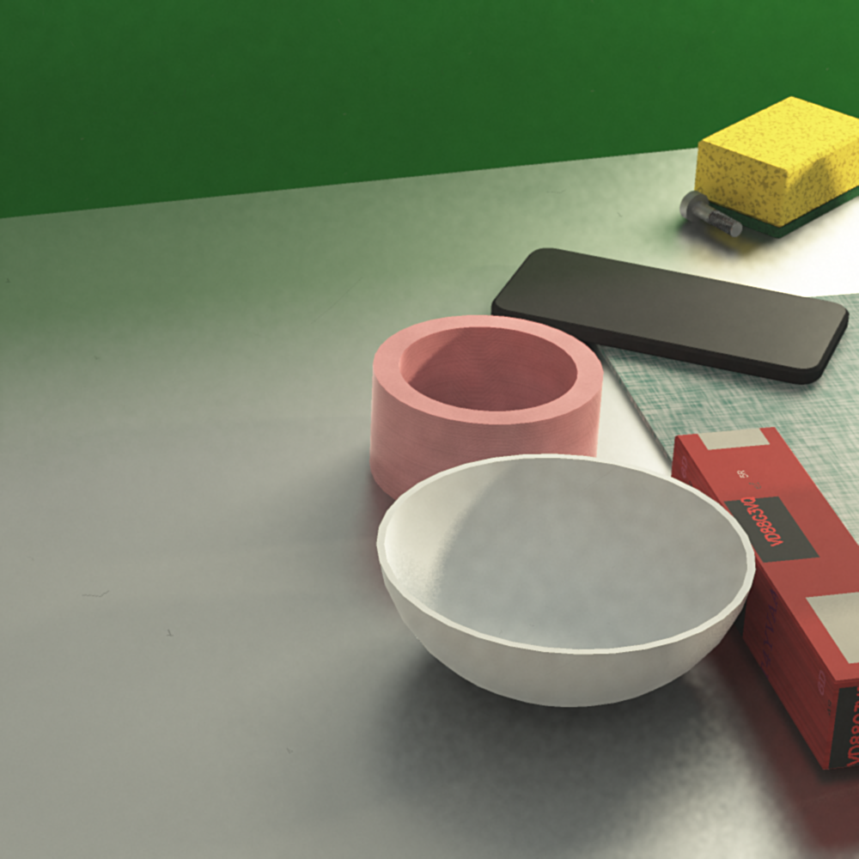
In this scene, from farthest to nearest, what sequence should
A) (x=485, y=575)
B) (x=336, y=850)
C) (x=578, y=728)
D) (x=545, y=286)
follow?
(x=545, y=286) > (x=485, y=575) > (x=578, y=728) > (x=336, y=850)

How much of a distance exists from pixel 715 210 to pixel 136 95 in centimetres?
33.4

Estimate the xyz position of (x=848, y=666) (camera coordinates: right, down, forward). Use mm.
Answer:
(152, 86, 1039)

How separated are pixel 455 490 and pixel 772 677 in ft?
0.480

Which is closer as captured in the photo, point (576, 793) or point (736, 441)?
point (576, 793)

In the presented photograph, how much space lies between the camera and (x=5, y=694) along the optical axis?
3.527 feet

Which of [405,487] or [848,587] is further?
[405,487]

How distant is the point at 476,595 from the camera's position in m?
1.133

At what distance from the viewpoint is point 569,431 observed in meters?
1.191

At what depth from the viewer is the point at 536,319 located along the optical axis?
1340mm

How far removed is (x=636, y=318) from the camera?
134.3 cm

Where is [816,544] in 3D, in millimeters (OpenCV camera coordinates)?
(150, 45, 1112)

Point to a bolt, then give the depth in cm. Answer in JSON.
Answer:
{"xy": [702, 210], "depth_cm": 145.4}

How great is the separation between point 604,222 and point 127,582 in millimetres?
413

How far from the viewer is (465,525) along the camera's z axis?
1141 millimetres

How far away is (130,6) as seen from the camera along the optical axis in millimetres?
1541

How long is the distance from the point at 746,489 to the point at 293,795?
23.8 centimetres

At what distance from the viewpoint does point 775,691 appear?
3.581 ft
